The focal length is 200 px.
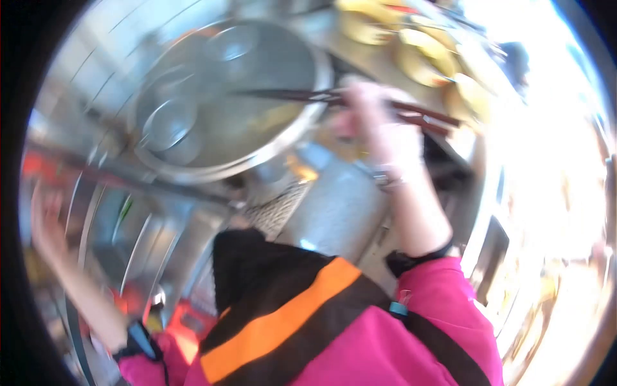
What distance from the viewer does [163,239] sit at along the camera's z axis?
0.498m

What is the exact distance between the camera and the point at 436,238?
0.804 feet

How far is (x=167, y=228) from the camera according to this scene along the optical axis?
0.508 metres

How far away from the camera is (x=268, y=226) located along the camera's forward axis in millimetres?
1143

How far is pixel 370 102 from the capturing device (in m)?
0.162

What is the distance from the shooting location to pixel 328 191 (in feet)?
4.387

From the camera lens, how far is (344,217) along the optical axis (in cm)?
128.3

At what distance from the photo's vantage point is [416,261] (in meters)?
0.283

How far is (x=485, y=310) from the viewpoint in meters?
0.468
